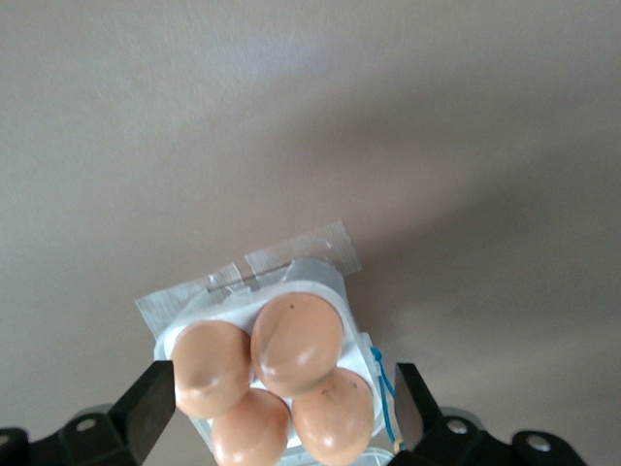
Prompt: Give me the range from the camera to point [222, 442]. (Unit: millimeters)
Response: 171

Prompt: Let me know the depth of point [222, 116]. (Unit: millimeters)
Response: 181

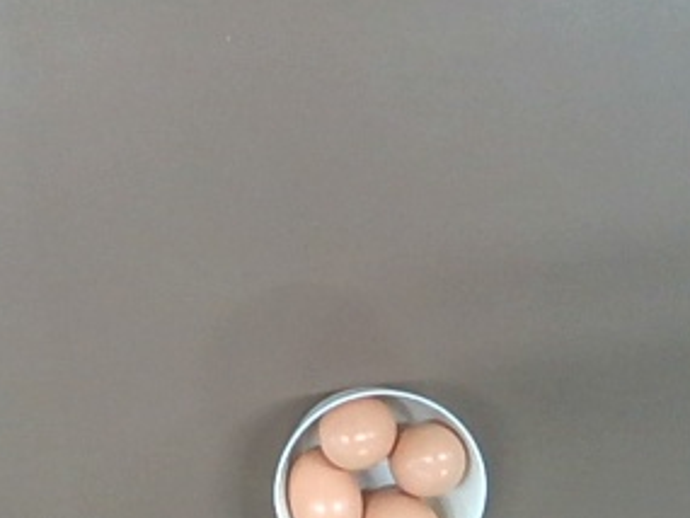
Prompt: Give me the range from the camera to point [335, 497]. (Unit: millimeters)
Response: 531

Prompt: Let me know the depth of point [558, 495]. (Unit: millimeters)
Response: 596

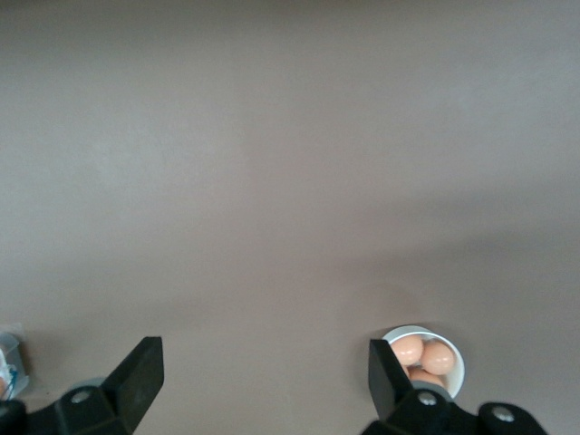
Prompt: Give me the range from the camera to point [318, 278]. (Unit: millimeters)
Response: 486

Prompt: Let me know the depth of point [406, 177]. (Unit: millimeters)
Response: 461

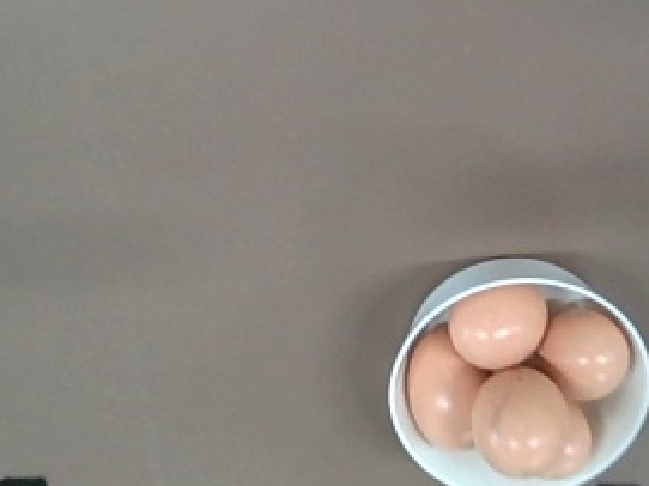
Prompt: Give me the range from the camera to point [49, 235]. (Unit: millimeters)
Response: 440

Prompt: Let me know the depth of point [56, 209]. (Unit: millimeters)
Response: 434

